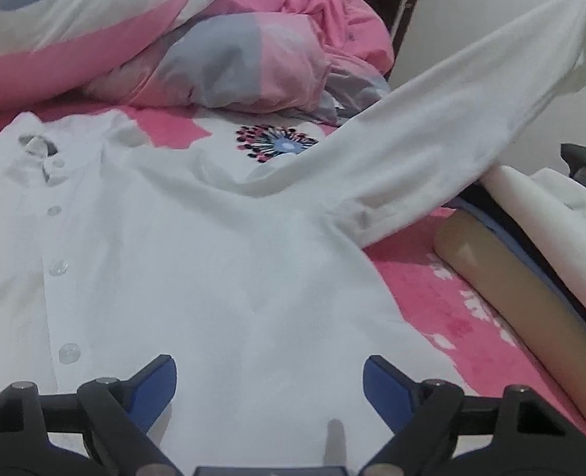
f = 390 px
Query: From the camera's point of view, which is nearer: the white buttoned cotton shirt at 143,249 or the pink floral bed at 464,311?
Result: The white buttoned cotton shirt.
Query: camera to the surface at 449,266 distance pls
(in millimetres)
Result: 352 millimetres.
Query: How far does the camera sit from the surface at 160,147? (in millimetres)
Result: 354 millimetres.
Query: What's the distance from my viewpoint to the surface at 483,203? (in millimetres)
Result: 330 millimetres.
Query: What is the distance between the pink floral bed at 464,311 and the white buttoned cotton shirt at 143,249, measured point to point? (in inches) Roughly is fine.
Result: 10 inches.
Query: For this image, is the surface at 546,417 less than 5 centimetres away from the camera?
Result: No.
